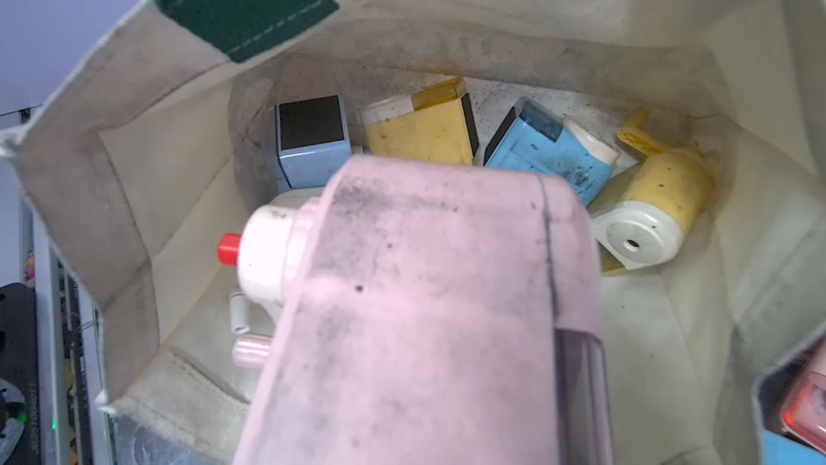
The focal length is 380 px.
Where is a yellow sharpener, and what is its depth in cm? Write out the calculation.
Location: (419, 125)
Opposite edges: (369, 148), (473, 118)
Apparent size = sqrt((473 - 369)^2 + (148 - 118)^2) = 108 px
True size ≈ 8.0 cm
Distance from the camera = focal length * true size / apparent size = 380 * 8.0 / 108 = 28.1 cm
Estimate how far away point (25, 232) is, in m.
0.31
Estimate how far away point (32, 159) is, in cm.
10.9
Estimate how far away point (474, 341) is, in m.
0.06
